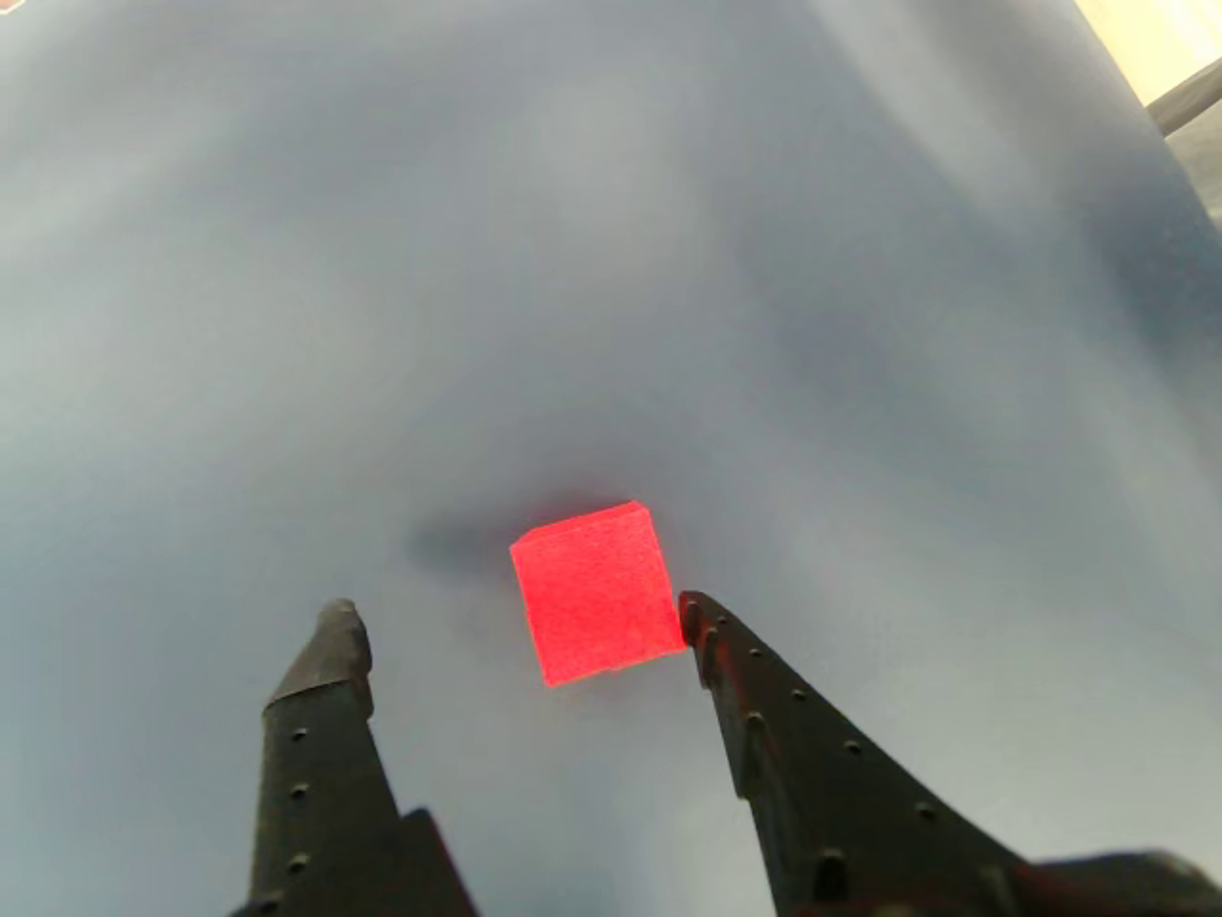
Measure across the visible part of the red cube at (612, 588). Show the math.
Real size ~ 3.8 cm
Edges: (526, 611), (666, 574)
Size in the image = sqrt((666 - 526)**2 + (611 - 574)**2) = 145 px
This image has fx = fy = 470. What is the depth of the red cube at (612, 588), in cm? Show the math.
Depth = focal length * real size / size in the image = 470 * 3.8 / 145 = 12.3 cm
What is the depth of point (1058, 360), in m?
0.17
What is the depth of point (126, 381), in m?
0.15
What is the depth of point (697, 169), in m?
0.17
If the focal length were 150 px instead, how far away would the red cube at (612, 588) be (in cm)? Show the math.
Depth = focal length * real size / size in the image = 150 * 3.8 / 145 = 3.9 cm
